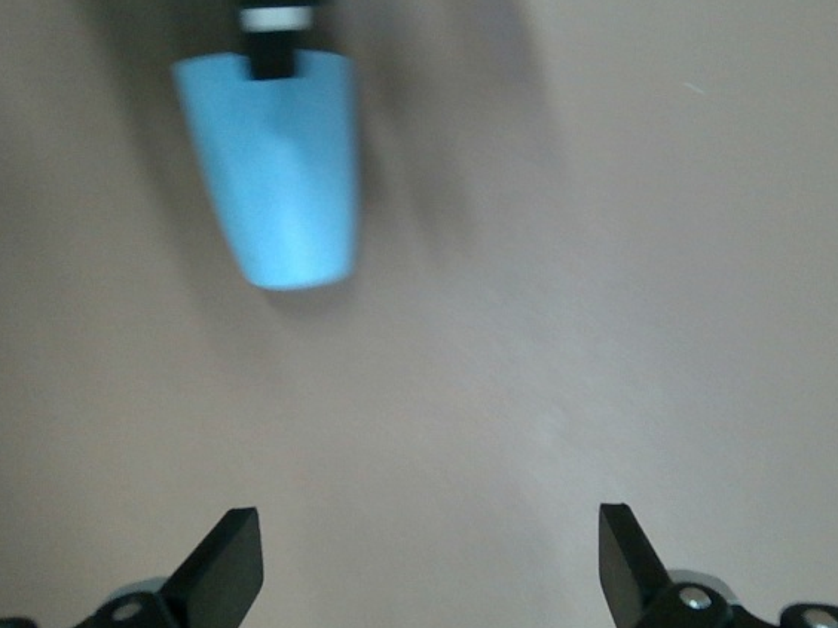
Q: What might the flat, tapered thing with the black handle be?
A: Probably a spatula
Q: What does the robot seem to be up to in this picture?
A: It seems to be moving its open gripper over a surface near a utensil that looks like a spatula.
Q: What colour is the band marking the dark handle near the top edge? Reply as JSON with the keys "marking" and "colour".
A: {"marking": "band", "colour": "white"}
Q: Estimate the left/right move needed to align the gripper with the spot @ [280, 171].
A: 2.9 in to the left.
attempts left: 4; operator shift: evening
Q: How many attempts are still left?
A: There are 4 attempts left.
